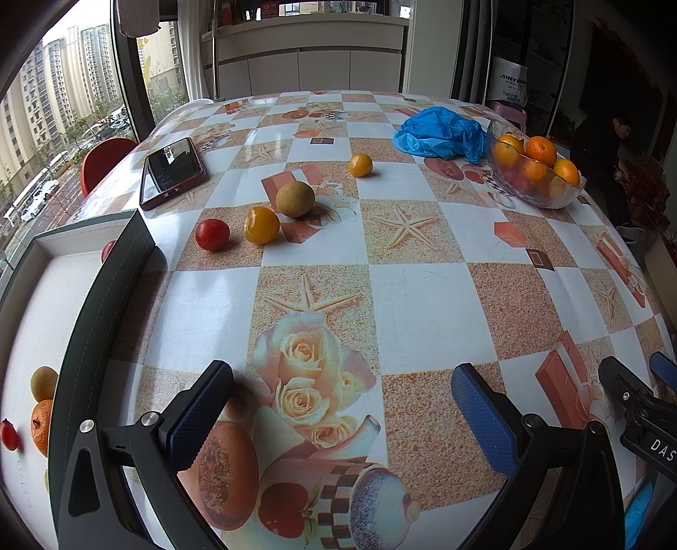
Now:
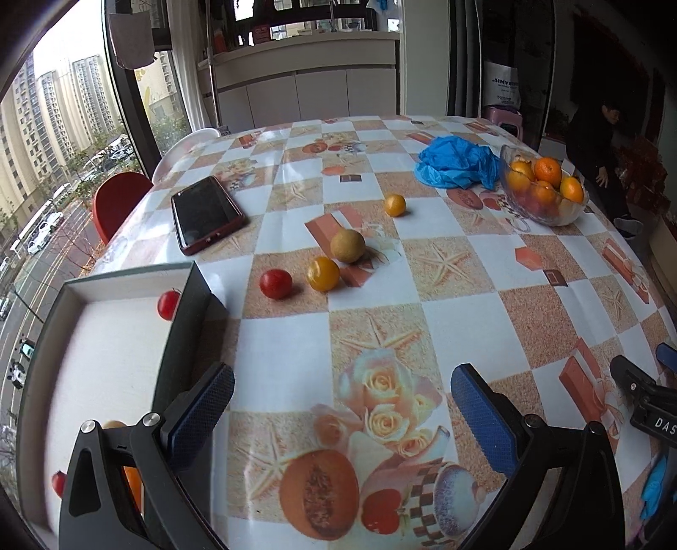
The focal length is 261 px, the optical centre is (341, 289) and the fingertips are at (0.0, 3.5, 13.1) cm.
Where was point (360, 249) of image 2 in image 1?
[307, 203]
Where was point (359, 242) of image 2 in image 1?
[306, 195]
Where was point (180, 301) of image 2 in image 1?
[114, 247]
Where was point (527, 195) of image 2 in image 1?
[514, 170]
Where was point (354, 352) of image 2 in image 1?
[278, 313]
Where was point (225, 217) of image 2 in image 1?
[187, 174]
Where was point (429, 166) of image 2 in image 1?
[409, 134]
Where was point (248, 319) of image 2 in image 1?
[180, 271]
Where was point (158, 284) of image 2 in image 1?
[107, 235]
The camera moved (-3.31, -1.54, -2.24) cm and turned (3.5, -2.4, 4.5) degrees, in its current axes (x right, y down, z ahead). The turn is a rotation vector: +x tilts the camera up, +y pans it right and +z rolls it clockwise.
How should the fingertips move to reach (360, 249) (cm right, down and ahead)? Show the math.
Match in image 1: (307, 203)
Lens distortion: small
With the camera's turn undone = (307, 203) rotated by (-3.5, 2.4, -4.5) degrees = (313, 223)
Shift in x = 313 − 360 = -47 px
Pixels from centre = 313 − 341 = -28 px
Depth = (focal length × move right − pixels from centre × move ahead) / shift = (261 × (-3.31) − (-28) × (-2.24)) / (-47) = (-863.91 − 62.72) / (-47) = -926.63 / (-47) = 19.7 cm
Right of the camera = (x − centre x) × depth / focal length = (360 − 341) × 19.7 / 261 = 1.4 cm
Down from the camera = (y − centre y) × depth / focal length = (249 − 289) × 19.7 / 261 = -3.0 cm
From the fingertips = (right, down, depth) − fingertips = (1.4, -3.0, 19.7) − (0.0, 3.5, 13.1) = (1.4, -6.5, 6.6) cm
Between the fingers? no
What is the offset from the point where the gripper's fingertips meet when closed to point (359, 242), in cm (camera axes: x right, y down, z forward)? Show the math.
Match in image 1: (306, 195)
Lens distortion: small
With the camera's turn undone = (306, 195) rotated by (-3.5, 2.4, -4.5) degrees = (311, 216)
Shift in x = 311 − 359 = -48 px
Pixels from centre = 311 − 341 = -30 px
Depth = (focal length × move right − pixels from centre × move ahead) / shift = (261 × (-3.31) − (-30) × (-2.24)) / (-48) = (-863.91 − 67.2) / (-48) = -931.11 / (-48) = 19.4 cm
Right of the camera = (x − centre x) × depth / focal length = (359 − 341) × 19.4 / 261 = 1.3 cm
Down from the camera = (y − centre y) × depth / focal length = (242 − 289) × 19.4 / 261 = -3.5 cm
From the fingertips = (right, down, depth) − fingertips = (1.3, -3.5, 19.4) − (0.0, 3.5, 13.1) = (1.3, -7.0, 6.3) cm
Between the fingers? no
